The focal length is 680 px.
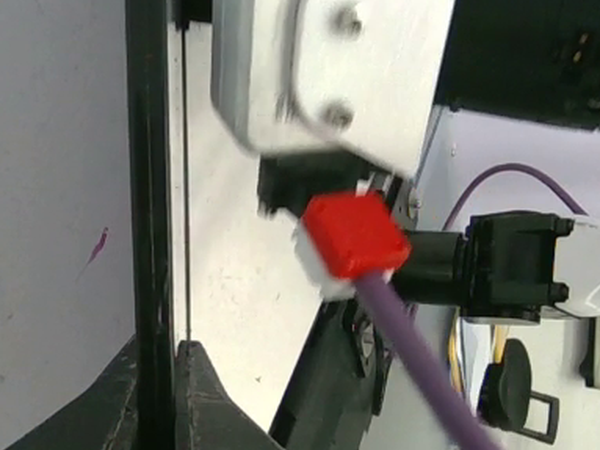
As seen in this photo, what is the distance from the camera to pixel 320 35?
0.457 ft

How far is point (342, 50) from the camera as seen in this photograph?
0.142 m

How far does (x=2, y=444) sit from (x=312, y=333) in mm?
280

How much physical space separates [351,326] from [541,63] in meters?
0.347

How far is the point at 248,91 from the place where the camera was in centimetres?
14.2

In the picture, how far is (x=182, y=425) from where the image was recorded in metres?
0.093

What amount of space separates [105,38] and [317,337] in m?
0.282

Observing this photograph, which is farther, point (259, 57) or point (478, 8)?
point (478, 8)

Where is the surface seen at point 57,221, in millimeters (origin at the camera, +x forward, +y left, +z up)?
(230, 85, 1)

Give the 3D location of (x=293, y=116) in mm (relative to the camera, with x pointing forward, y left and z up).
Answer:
(148, 2, 23)

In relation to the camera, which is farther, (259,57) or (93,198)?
(93,198)

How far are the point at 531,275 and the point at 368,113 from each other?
0.401 m

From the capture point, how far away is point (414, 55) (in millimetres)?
149

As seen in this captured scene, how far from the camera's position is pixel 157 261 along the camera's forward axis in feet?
0.318

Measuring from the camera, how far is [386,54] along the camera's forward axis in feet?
0.480

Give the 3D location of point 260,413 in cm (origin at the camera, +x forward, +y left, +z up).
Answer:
(39.5, 2.4, -11.1)

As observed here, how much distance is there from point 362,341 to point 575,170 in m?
0.434

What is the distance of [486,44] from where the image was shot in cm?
20.5

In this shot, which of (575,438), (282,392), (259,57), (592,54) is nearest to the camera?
(259,57)

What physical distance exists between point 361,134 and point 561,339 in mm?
2980

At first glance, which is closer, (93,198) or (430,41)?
(430,41)

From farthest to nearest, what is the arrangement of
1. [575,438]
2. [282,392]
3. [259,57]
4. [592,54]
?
[575,438]
[282,392]
[592,54]
[259,57]

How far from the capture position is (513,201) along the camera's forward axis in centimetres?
90.0
